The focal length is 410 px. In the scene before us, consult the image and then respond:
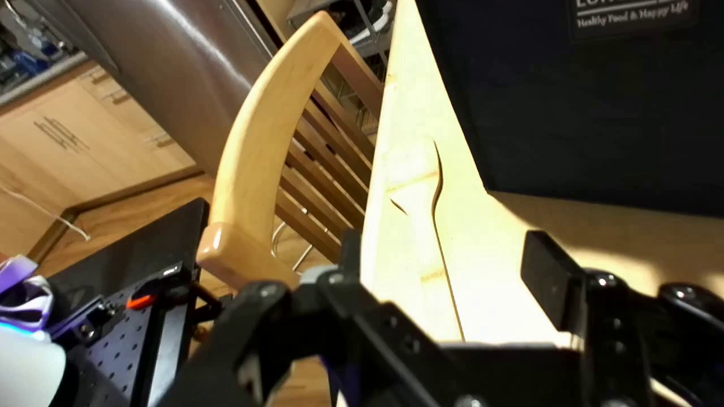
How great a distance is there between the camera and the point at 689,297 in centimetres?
11.1

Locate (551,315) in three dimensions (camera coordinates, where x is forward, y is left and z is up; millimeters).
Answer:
(141, -63, -38)

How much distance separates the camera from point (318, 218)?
0.532 m

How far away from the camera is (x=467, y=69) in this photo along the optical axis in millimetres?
281

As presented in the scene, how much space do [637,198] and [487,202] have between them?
0.371ft

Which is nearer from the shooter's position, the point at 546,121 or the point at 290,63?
the point at 546,121

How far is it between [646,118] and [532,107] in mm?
66

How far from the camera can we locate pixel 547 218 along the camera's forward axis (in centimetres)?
33.6

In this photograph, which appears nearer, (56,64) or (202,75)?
(202,75)

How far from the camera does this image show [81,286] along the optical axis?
64.6cm

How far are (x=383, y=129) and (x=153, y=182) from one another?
187.8 centimetres

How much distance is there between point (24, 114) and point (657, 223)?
89.00 inches

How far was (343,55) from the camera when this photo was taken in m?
0.663

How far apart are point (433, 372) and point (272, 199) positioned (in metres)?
0.373

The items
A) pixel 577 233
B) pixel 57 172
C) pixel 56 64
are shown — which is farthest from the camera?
pixel 57 172

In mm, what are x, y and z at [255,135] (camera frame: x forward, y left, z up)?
(458, 122, 76)

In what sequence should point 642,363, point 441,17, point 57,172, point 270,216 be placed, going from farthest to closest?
point 57,172
point 270,216
point 441,17
point 642,363

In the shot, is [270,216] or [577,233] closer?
[577,233]

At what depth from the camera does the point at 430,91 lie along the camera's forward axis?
1.760 ft

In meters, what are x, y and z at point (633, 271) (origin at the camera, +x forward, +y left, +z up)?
(0.277, -0.178, -0.045)

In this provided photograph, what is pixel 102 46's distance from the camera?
137.8 centimetres

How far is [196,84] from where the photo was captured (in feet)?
4.814

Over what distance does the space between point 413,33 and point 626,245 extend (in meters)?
0.505
